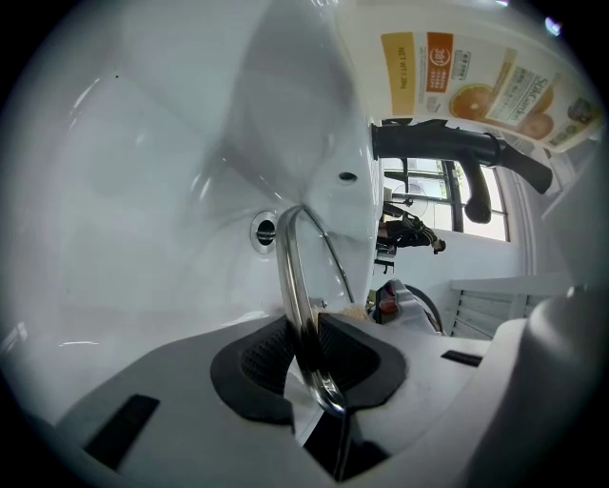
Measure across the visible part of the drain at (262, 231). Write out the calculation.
Physical size ≈ 5.5 cm
Endpoints: (261, 253), (264, 212)
Size in pixels = √((264 − 261)² + (253 − 212)²) = 41 px
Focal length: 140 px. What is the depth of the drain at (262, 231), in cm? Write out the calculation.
Distance from the camera = focal length × physical size / size in pixels = 140 × 5.5 / 41 = 18.8 cm
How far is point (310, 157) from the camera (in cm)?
13.4
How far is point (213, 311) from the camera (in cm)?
12.6
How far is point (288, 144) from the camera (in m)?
0.121
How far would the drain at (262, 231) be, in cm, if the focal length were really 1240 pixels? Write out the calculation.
Distance from the camera = focal length × physical size / size in pixels = 1240 × 5.5 / 41 = 166.3 cm
